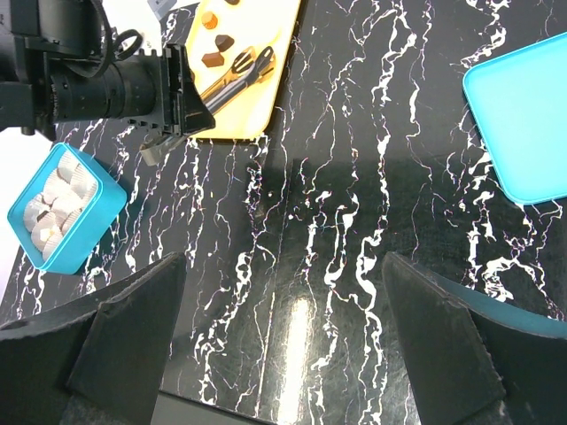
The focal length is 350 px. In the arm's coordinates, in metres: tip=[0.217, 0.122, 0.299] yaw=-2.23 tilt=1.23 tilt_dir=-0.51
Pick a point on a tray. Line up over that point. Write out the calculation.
Tray: pixel (516, 90)
Spot straight below the gripper: (387, 307)
Offset right in the image: about 0.175 m
Offset up in the image: about 0.241 m
Image right, in the arm's axes = (cos(yaw), sin(yaw)) = (cos(-2.23), sin(-2.23)) = (-0.612, -0.790)
Image up, in the arm's axes = (-sin(yaw), cos(yaw)) = (0.790, -0.612)
Move = offset right * image right + offset up * image up = 0.175 * (-0.612, -0.790) + 0.241 * (0.790, -0.612) = (0.083, -0.286) m
Target = tip + move = (0.217, 0.122) + (0.083, -0.286) = (0.300, -0.164) m
Length of the move = sqrt(0.083^2 + (-0.286)^2) = 0.298 m
Lined up before moving (within 0.02 m)? 0.298 >= 0.02, so no
